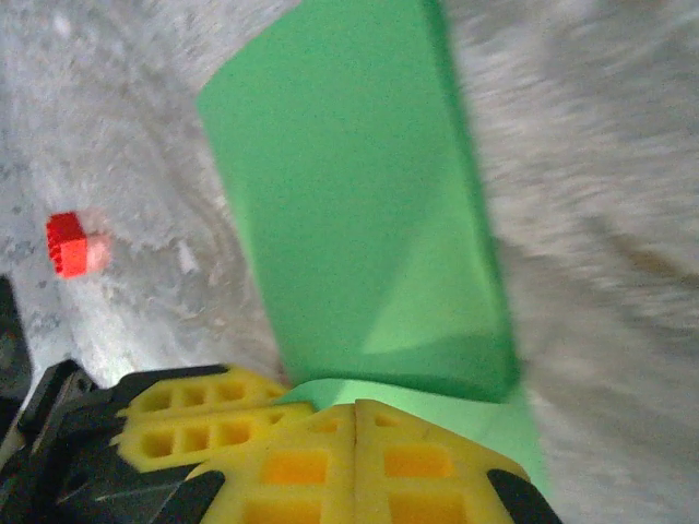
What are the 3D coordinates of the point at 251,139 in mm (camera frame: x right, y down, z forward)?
(-33, -42, 143)

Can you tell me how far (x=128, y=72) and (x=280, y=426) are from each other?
181mm

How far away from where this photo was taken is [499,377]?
9.7 centimetres

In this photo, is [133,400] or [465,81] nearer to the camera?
[465,81]

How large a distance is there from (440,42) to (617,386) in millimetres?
75

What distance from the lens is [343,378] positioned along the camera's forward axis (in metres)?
0.14

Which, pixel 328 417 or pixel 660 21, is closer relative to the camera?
pixel 660 21

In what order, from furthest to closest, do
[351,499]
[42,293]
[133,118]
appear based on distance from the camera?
[42,293] → [133,118] → [351,499]

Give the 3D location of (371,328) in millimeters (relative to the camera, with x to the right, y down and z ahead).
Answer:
(6, 19, 125)

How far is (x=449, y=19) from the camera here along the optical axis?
82 millimetres

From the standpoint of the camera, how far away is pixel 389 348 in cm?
12.2

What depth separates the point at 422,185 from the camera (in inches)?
3.85

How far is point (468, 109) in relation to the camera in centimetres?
8.5

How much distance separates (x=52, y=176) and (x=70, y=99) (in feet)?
0.51

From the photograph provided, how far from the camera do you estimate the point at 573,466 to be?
0.09 metres

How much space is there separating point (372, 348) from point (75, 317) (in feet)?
1.86

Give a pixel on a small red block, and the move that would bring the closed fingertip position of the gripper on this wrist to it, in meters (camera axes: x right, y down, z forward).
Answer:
(69, 242), offset (-0.248, -0.053, 0.277)

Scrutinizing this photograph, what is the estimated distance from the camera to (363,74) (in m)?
0.10
